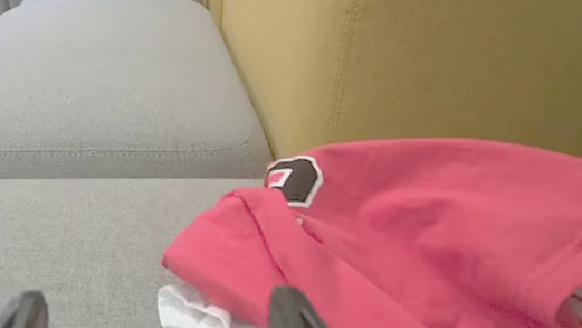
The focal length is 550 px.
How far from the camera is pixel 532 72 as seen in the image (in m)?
0.581

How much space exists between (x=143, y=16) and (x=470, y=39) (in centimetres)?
85.6

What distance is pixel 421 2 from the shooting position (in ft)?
1.770

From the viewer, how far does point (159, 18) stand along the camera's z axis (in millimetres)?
1228

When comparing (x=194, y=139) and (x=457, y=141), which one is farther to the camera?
(x=194, y=139)

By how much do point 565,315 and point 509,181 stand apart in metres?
0.072

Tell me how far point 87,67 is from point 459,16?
482 mm

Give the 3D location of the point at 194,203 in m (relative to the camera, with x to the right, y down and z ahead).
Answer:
(-0.067, 0.026, 0.390)

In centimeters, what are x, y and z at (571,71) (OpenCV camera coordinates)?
(24.5, -7.9, 58.9)

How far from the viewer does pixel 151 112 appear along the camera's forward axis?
652 millimetres

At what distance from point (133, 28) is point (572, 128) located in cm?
76.1

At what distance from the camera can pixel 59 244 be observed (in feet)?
1.003

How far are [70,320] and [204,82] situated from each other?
1.919ft

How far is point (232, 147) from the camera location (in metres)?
0.646

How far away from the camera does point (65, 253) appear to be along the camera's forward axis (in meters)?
0.296

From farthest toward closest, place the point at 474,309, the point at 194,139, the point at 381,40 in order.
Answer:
the point at 194,139 → the point at 381,40 → the point at 474,309

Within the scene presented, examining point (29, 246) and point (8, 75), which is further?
point (8, 75)

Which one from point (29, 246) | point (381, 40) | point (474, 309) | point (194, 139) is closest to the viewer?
point (474, 309)

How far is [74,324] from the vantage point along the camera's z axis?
0.789 ft

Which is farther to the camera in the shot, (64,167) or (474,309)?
(64,167)

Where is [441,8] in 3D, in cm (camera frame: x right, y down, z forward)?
(12.2, -12.9, 54.3)

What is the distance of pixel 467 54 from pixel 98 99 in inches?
15.57

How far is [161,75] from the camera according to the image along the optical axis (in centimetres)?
78.2
